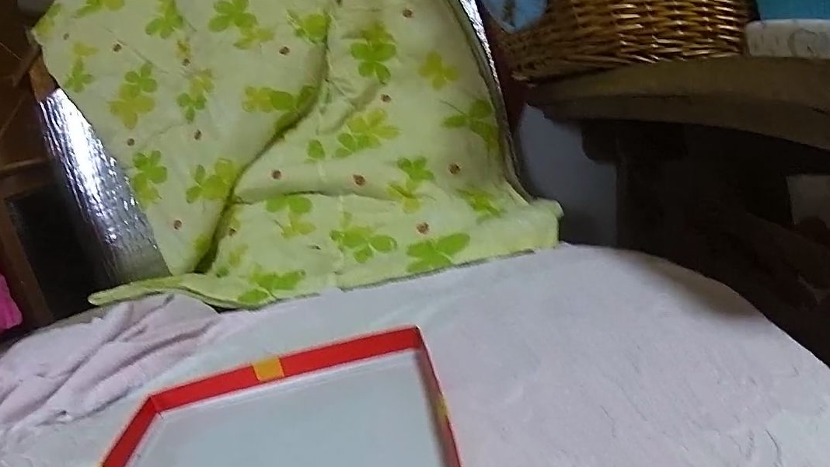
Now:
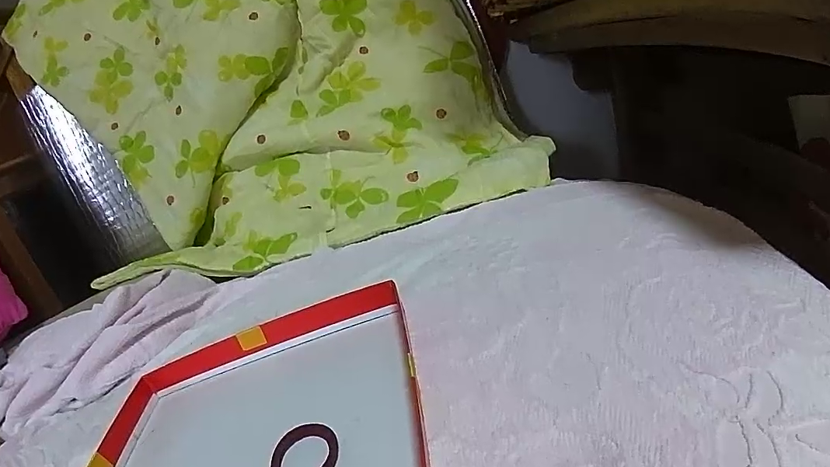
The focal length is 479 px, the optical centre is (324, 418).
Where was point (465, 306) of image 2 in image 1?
[482, 355]
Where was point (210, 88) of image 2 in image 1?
[233, 116]
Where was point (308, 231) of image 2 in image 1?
[316, 270]
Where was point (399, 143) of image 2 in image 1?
[411, 193]
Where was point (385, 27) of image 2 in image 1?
[410, 78]
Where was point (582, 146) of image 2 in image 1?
[583, 212]
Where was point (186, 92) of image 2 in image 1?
[208, 117]
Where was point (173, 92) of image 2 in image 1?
[195, 115]
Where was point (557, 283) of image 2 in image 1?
[570, 340]
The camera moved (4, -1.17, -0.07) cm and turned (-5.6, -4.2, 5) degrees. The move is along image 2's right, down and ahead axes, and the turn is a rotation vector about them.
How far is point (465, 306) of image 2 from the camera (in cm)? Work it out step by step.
Match in image 1: (482, 355)
Lens distortion: small
With the camera's turn undone = (482, 355) rotated by (5.6, 4.2, -5) degrees = (517, 288)
Shift in x = 517 − 465 = 52 px
Pixels from centre = 517 − 324 = 193 px
Depth = (focal length × move right − pixels from centre × move ahead) / shift = (479 × 4 − 193 × (-0.07)) / 52 = (1916 − (-13.51)) / 52 = 1929.51 / 52 = 37.1 cm
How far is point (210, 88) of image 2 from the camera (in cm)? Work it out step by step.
Match in image 1: (233, 116)
Lens distortion: too large to triangulate
Estimated depth ≈ 69.9 cm
